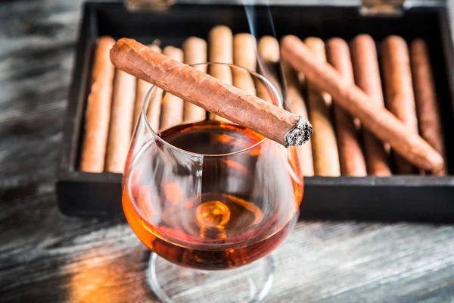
* **the rolled cigar at (210, 92) camera distance:** 42.0 centimetres
* **which farther the cigar ash vs the spot at (395, 126):** The spot at (395, 126)
* **the spot at (388, 133) z-depth:** 57.4 centimetres
